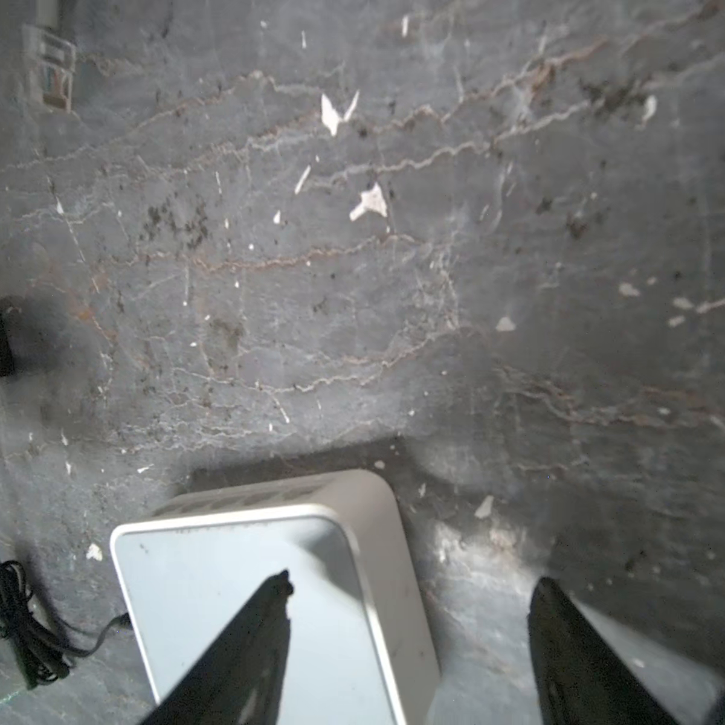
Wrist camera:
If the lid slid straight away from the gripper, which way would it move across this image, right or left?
left
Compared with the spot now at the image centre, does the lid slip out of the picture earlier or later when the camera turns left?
later
